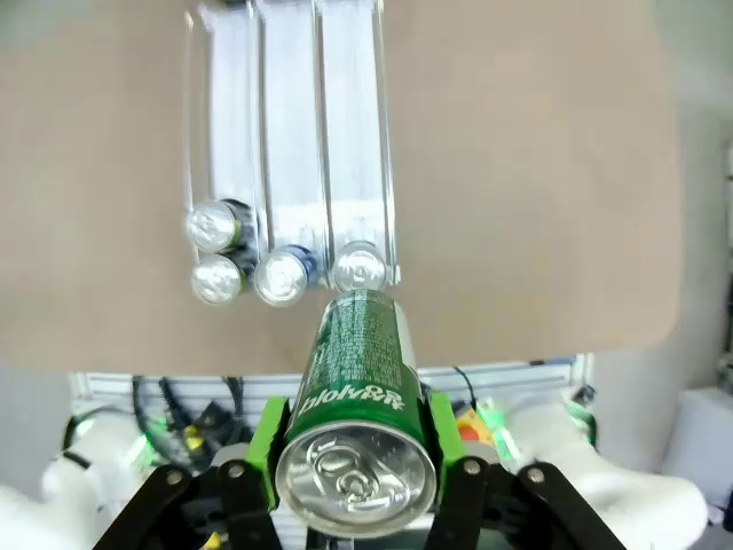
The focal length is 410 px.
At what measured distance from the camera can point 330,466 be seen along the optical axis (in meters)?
0.116

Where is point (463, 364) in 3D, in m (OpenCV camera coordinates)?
(0.130, 0.107, 0.553)

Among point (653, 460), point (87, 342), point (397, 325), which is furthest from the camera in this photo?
point (653, 460)

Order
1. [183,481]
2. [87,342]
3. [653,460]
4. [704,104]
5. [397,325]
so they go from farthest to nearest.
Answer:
[653,460] → [704,104] → [87,342] → [397,325] → [183,481]

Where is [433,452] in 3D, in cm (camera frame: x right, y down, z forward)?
(2.0, 5.1, 12.2)

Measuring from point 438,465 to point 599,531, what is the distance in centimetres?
5.3

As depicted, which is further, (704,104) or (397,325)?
(704,104)

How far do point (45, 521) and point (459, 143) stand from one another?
77.1 cm

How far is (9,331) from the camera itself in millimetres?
537

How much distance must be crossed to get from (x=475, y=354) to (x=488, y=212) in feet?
0.626

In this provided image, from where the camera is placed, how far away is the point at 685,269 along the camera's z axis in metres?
1.443

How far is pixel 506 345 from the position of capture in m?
0.549

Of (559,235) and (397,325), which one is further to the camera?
(559,235)

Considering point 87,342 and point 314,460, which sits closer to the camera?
point 314,460

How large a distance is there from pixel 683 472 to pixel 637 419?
16.66 inches

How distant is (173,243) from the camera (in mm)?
519

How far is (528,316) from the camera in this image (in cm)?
54.3

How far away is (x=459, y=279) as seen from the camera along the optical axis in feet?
1.746

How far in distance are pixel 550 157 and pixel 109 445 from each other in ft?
2.799

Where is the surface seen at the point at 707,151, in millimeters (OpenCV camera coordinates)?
(1526, -604, 1358)

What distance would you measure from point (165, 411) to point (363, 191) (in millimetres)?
555

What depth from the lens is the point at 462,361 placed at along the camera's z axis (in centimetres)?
55.2

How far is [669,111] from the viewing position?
0.494m
